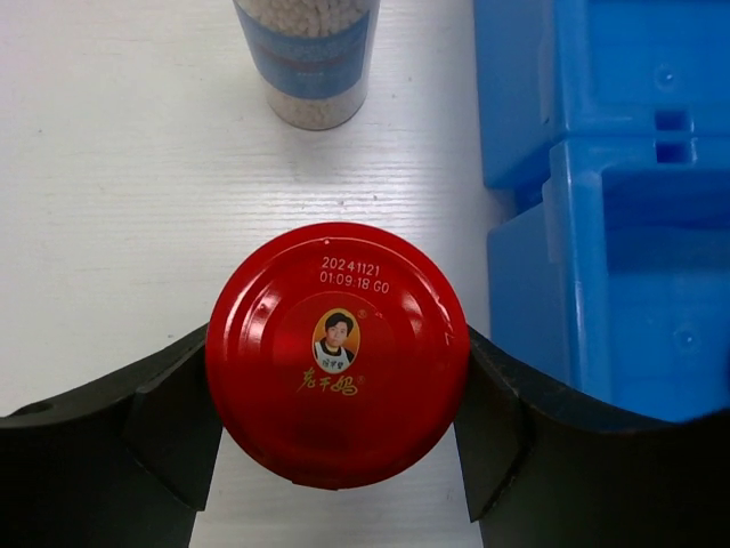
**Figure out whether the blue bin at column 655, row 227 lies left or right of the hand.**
Right.

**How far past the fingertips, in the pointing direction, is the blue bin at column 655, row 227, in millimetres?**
Roughly 99 mm.

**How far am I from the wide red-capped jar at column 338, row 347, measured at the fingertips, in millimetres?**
Roughly 41 mm.

